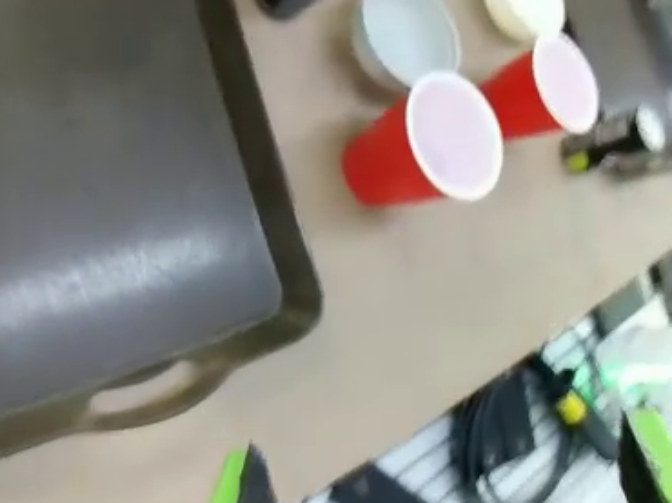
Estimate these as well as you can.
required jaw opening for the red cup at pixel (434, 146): 120 mm
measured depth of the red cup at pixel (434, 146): 509 mm
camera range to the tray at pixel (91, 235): 391 mm
